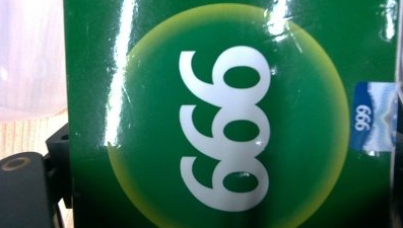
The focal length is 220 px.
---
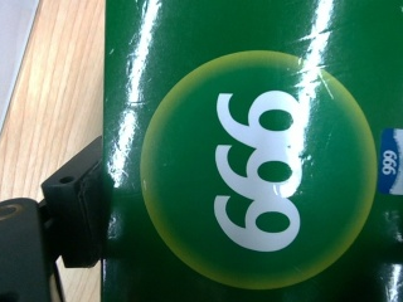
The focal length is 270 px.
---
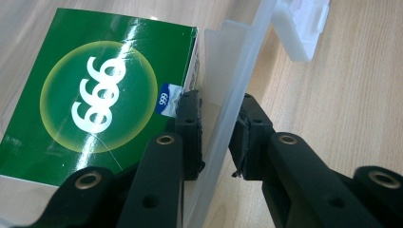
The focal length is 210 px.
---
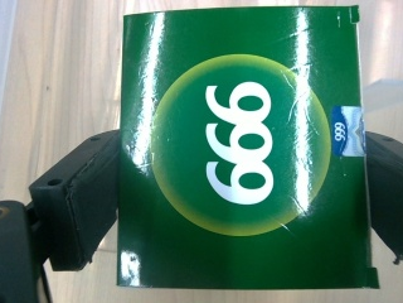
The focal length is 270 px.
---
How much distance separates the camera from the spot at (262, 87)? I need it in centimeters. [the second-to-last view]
17.8 cm

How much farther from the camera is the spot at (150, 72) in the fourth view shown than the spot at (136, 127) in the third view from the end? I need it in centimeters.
2.2 cm

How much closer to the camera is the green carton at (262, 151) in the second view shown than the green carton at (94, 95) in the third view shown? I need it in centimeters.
3.2 cm

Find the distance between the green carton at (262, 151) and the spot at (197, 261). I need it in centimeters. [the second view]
3.1 cm

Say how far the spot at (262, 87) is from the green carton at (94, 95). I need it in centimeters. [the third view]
13.2 cm

